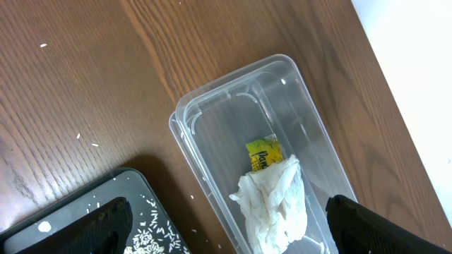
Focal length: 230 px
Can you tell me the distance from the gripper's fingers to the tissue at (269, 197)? about 21.7 centimetres
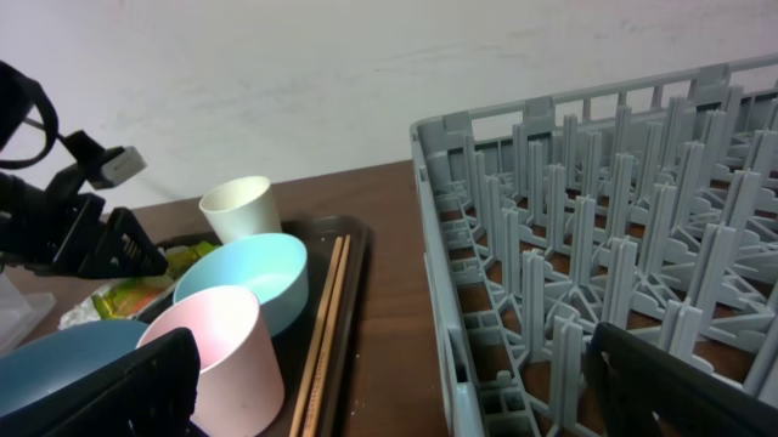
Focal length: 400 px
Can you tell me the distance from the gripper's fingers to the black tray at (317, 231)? about 39.0 centimetres
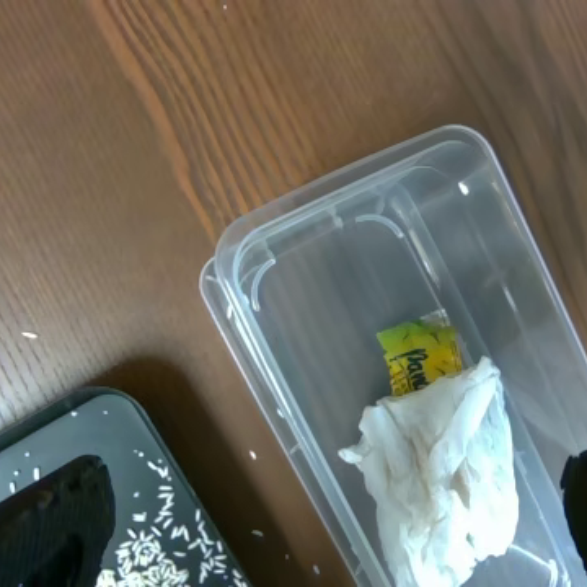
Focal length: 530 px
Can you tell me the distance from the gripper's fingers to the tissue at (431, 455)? about 21.6 centimetres
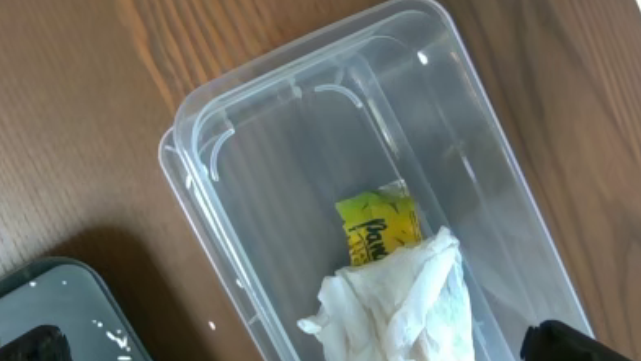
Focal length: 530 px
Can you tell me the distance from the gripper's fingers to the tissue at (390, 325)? about 21.7 centimetres
